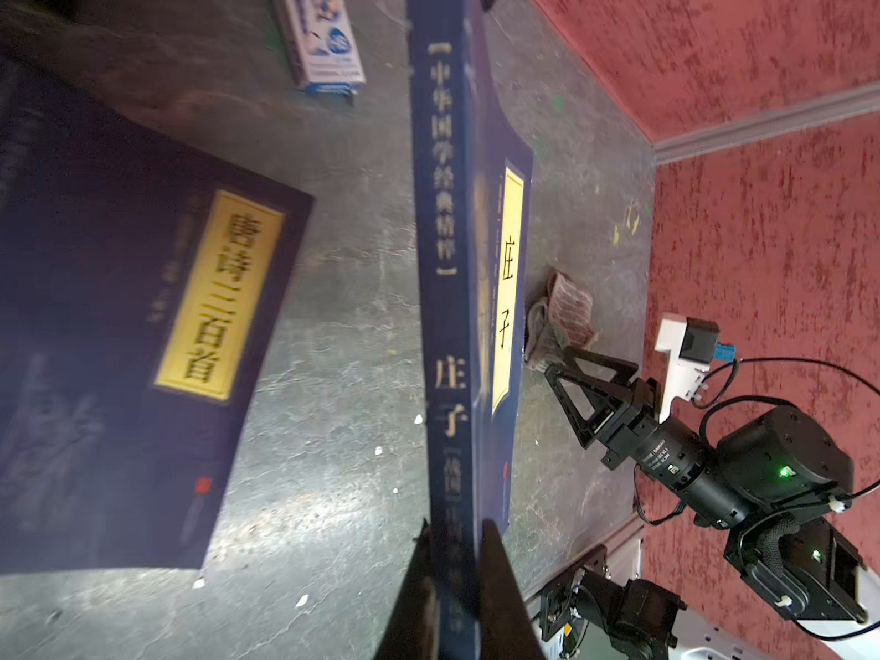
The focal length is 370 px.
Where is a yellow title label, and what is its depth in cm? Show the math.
Location: (211, 326)
Opposite edges: (190, 392), (251, 201)
Size in the image = sqrt((251 - 190)^2 + (392 - 201)^2) = 201 px
True size ≈ 9.2 cm
Distance from the camera = focal length * true size / size in the image = 370 * 9.2 / 201 = 16.9 cm
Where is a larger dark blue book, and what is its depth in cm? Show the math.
Location: (112, 250)
Opposite edges: (120, 116), (120, 566)
Size in the image = 566 - 116 = 450 px
True size ≈ 19.1 cm
Distance from the camera = focal length * true size / size in the image = 370 * 19.1 / 450 = 15.7 cm
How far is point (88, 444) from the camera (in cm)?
16.4
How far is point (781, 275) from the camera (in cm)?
68.6
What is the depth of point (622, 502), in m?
0.740
